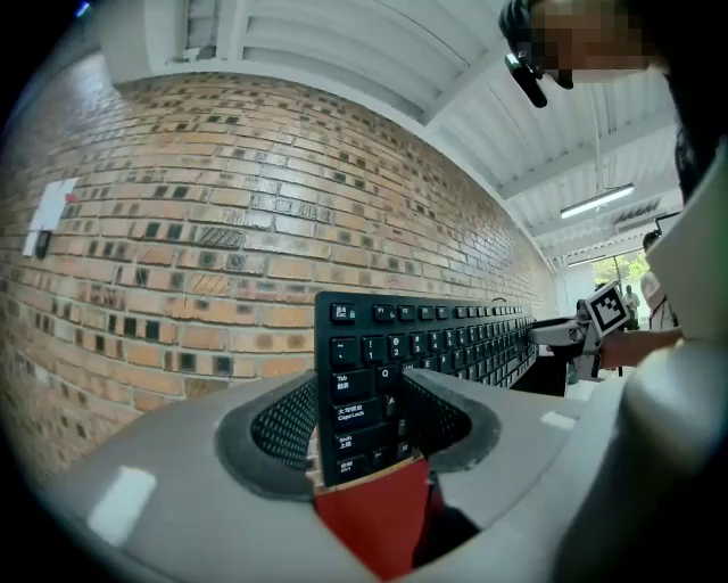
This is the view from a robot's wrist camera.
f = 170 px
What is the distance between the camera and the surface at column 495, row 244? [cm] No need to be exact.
I'd estimate 114 centimetres.
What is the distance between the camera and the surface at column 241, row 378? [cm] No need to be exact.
I'd estimate 32 centimetres.
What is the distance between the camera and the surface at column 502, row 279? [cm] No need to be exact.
I'd estimate 108 centimetres.
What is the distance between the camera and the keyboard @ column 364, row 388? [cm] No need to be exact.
I'd estimate 9 centimetres.
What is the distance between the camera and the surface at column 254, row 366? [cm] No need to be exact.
I'd estimate 34 centimetres.
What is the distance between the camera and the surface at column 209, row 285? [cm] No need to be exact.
I'd estimate 32 centimetres.
